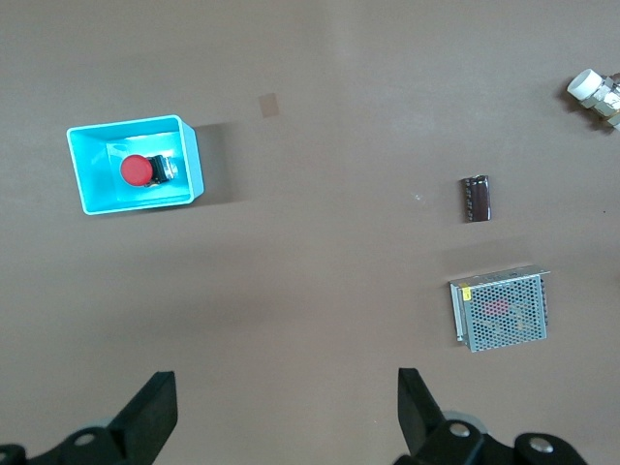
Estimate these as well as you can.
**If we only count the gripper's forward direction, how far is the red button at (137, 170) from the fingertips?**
30.6 centimeters

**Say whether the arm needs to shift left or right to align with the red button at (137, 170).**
left

